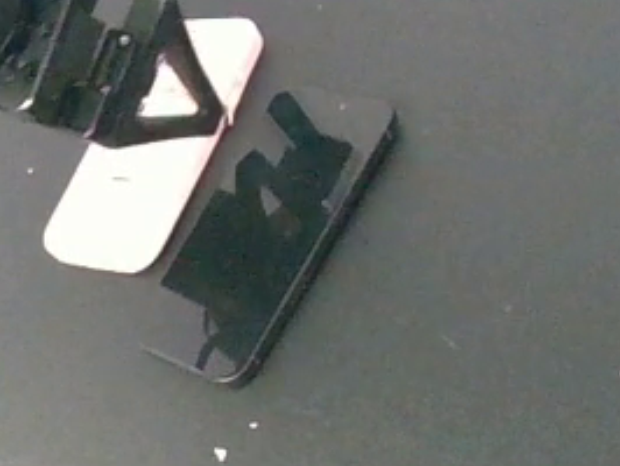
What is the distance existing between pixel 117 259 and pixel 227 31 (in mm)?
138

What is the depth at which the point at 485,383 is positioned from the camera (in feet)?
1.093

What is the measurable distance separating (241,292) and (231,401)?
0.051 m

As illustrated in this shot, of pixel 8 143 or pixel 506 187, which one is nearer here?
pixel 506 187

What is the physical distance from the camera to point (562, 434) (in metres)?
0.311

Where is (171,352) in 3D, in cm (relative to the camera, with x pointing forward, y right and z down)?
(40.0, -6.2, 5.3)

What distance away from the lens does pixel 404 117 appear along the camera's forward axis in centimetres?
42.3

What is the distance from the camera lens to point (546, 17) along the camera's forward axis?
42.1cm

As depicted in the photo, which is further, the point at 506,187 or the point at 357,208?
the point at 357,208

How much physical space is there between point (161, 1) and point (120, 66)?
3.0cm

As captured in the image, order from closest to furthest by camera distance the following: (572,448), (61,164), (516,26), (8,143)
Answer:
(572,448)
(516,26)
(61,164)
(8,143)

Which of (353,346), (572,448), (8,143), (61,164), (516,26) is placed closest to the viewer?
(572,448)

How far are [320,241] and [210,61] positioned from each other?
0.465 ft

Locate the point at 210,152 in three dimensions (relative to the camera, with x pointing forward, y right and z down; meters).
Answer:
(0.462, -0.050, -0.039)

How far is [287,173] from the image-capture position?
0.428 m

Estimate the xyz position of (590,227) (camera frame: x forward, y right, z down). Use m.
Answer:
(0.352, 0.102, -0.001)

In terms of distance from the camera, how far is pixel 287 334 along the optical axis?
1.256 ft

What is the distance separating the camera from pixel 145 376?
15.79 inches

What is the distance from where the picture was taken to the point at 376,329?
0.365 meters

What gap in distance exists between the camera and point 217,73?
48.1cm

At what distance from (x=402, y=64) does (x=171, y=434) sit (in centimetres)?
20.0

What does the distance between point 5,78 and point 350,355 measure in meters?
0.179
